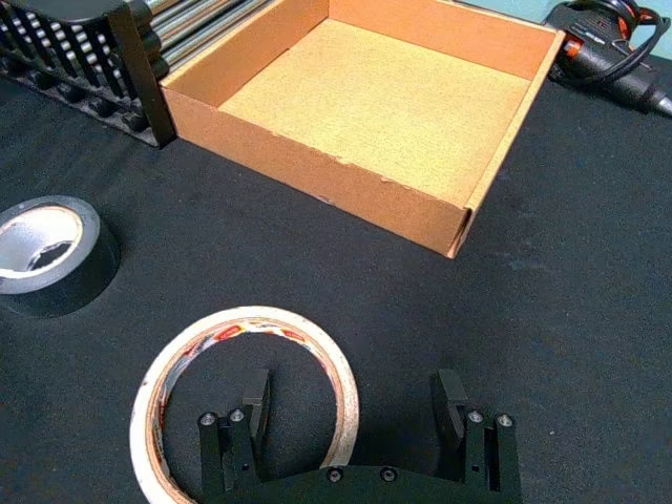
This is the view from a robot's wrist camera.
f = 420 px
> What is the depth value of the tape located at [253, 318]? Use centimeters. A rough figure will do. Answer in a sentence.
The estimated depth of the tape located at [253, 318] from the camera is 20cm.
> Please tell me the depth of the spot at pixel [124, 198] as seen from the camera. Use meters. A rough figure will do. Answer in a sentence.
The spot at pixel [124, 198] is at a depth of 0.25m.
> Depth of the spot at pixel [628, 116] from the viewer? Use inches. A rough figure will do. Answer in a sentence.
Looking through the camera, the spot at pixel [628, 116] is about 12in away.
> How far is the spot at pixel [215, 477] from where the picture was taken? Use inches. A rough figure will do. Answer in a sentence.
The distance between the lens and the spot at pixel [215, 477] is 5in.
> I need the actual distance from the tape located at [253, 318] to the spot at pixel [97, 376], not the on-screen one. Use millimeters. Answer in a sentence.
The segment joining the tape located at [253, 318] and the spot at pixel [97, 376] has a length of 74mm.
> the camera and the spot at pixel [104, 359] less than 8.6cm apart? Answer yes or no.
No
